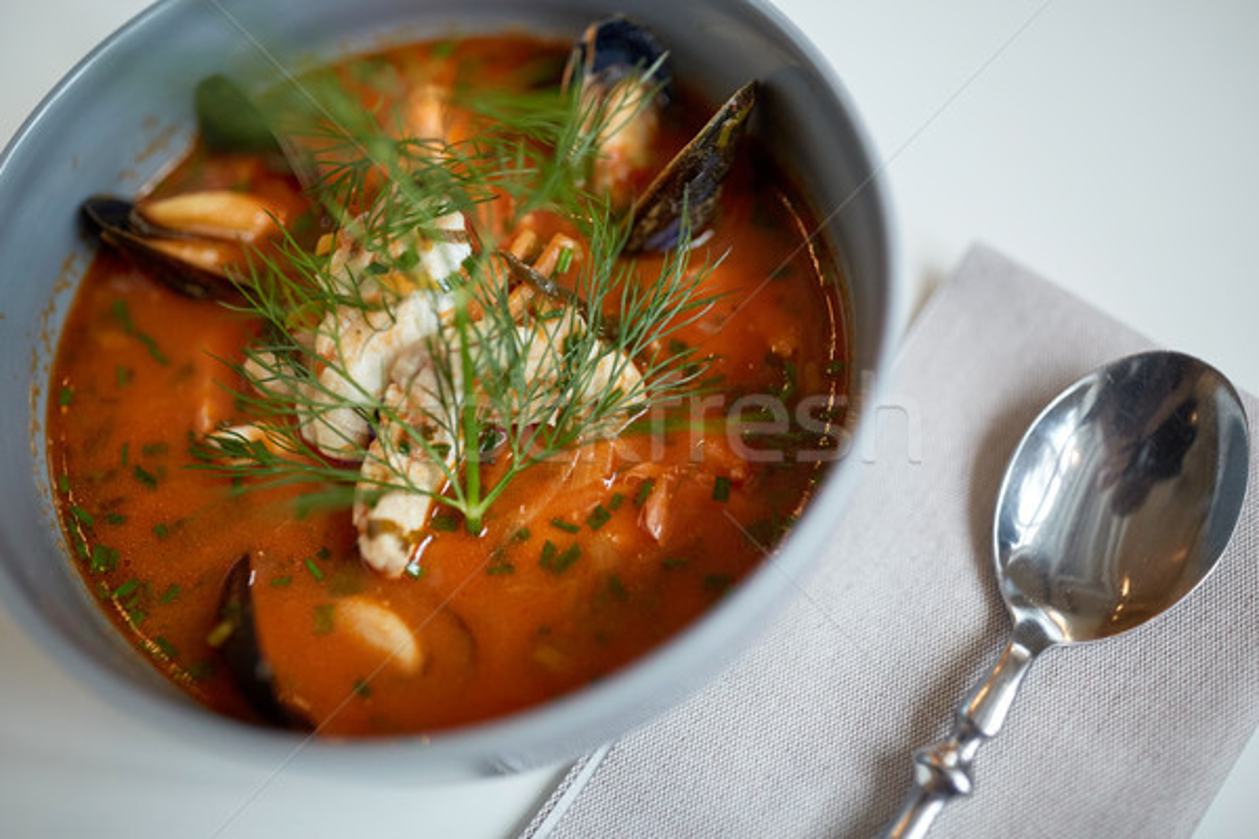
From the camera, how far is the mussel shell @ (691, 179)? 0.25 meters.
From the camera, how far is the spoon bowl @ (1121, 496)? 0.25 meters.
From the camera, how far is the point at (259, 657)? 0.23 meters.
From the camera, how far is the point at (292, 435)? 0.25 meters.
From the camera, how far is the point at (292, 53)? 0.27 meters.
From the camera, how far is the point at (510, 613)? 0.24 meters.
